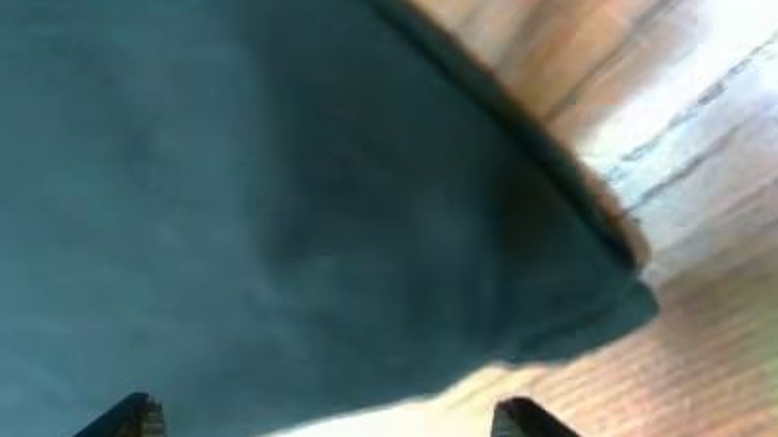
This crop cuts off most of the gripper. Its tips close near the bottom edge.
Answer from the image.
Please report the distance between the lens and the black fabric seen at (x=113, y=172). Measure in inches.

4.7 inches

What's the left-right and up-down distance between where the gripper is pointing and the black fabric seen at (x=113, y=172)? Measure in inches.

Left: 1.6 inches, up: 1.0 inches

